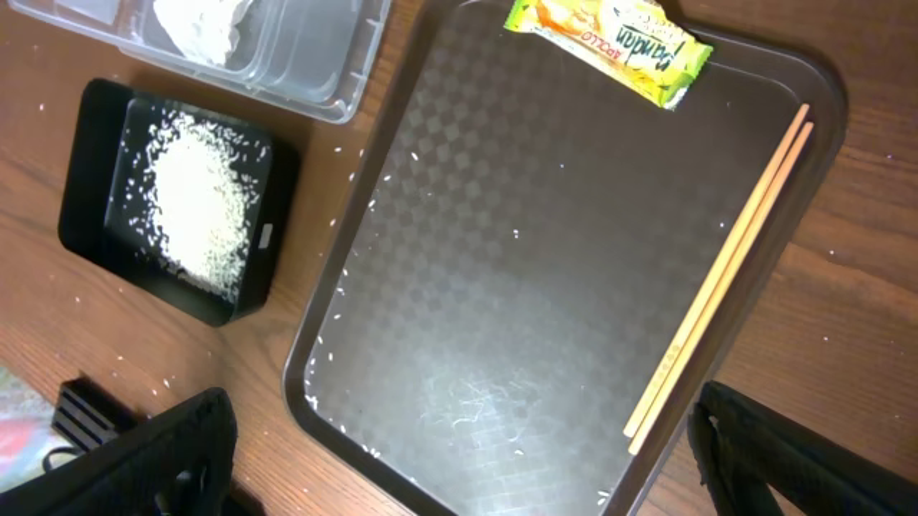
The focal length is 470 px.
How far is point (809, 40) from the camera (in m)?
0.285
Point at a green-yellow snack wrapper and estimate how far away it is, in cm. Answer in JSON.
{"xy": [617, 33], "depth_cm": 31.1}
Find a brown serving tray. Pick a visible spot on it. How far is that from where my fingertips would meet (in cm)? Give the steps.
Where the fingertips would meet: pixel (453, 427), depth ≈ 9.5 cm
Brown serving tray: pixel (550, 198), depth ≈ 34.4 cm
Ahead = object depth - fingertip depth = 34.4 - 9.5 = 24.9 cm
Right of the fingertips ≈ 7.0 cm
Down from the fingertips ≈ -7.7 cm
Total distance = √(ahead² + right² + down²) = √(24.9² + 7.0² + (-7.7)²) = 27.0 cm
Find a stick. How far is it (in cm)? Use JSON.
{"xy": [727, 250], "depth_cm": 30.1}
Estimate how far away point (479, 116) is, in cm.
36.4
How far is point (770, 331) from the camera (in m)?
0.296
